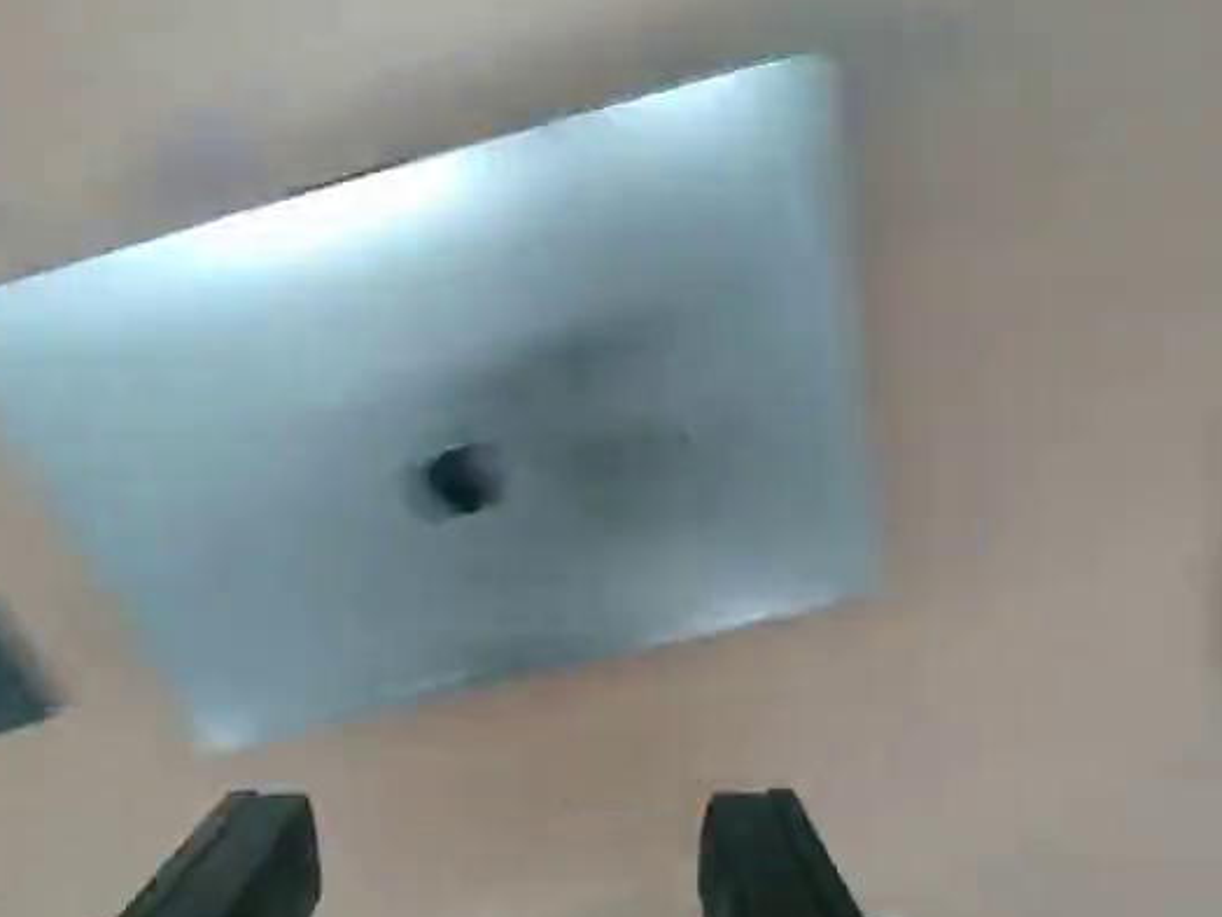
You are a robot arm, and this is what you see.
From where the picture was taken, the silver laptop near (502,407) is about 13.2 in away.
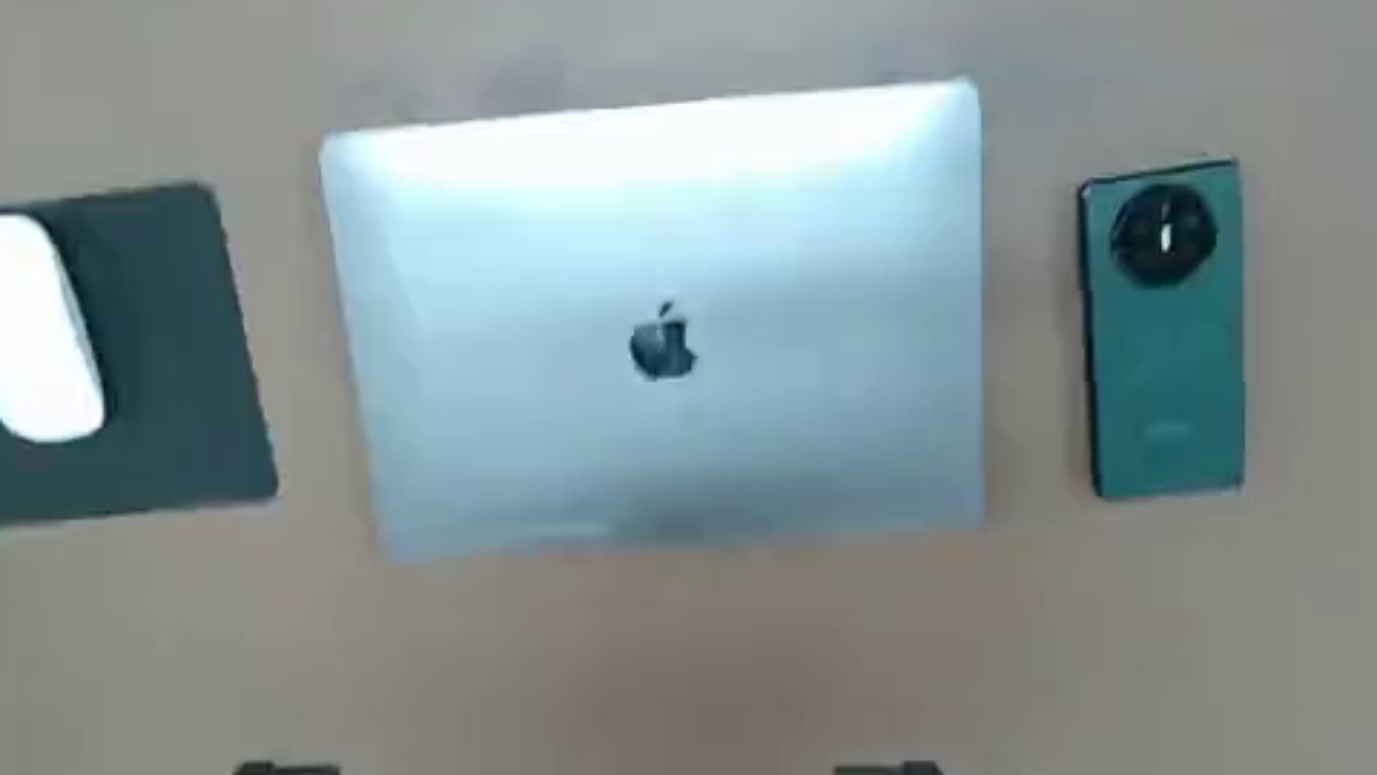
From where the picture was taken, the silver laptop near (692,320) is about 21.1 in away.
